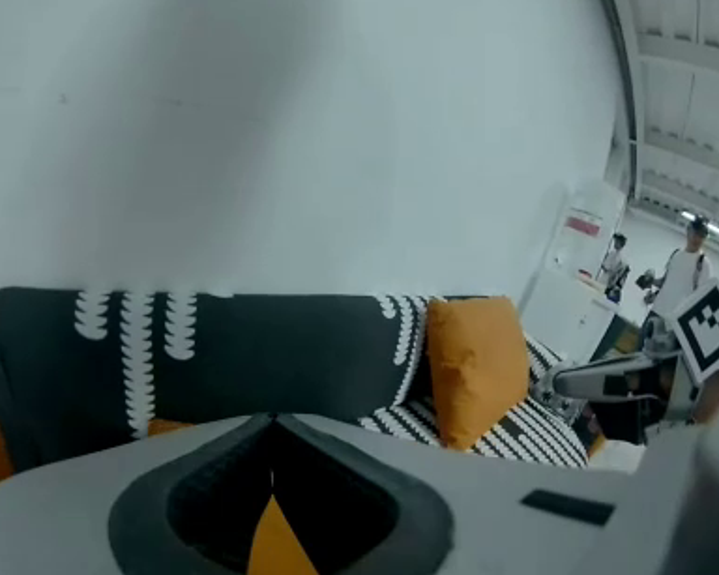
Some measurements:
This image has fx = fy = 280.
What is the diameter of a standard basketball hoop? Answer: About 46 cm (18 inches)
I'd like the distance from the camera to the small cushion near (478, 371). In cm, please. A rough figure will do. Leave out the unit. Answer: 71
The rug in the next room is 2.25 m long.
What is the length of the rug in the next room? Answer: 2.25 m
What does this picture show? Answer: It is a wide-angle view from a gripper facing a dark sofa with patterned and orange cushions against a plain pale wall, with people in the background on the right.
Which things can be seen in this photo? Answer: There are dark and white patterned cushions, an orange cushion, a pale wall, a black and white square marker, a robotic gripper and people in the background.
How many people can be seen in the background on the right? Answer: Two people can be seen there.
